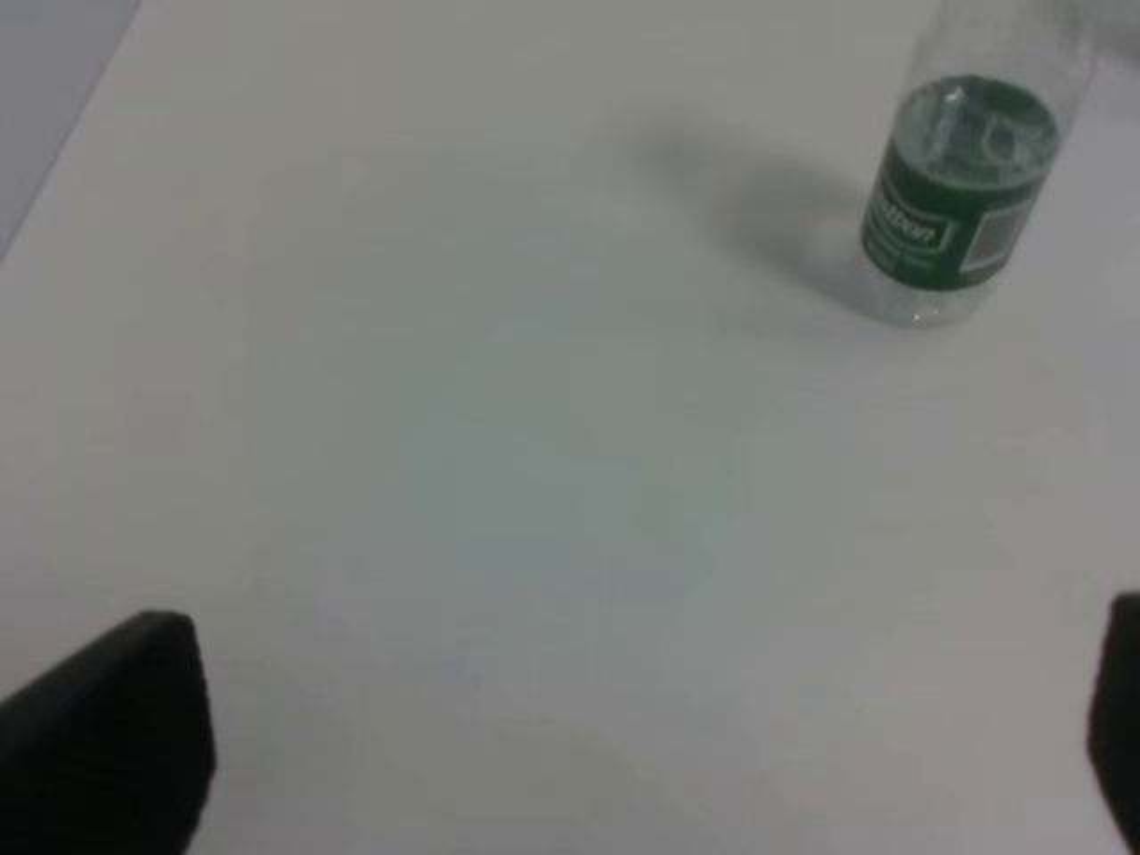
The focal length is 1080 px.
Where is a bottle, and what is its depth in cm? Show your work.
Location: (994, 89)
Edges: (893, 131), (1044, 177)
Span in the image = √((1044 − 893)² + (177 − 131)²) = 158 px
Real span ≈ 5.5 cm
Distance = focal length × real span / span in the image = 1080 × 5.5 / 158 = 37.6 cm
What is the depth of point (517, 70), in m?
0.564
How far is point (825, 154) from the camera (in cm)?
52.5
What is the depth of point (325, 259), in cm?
48.7
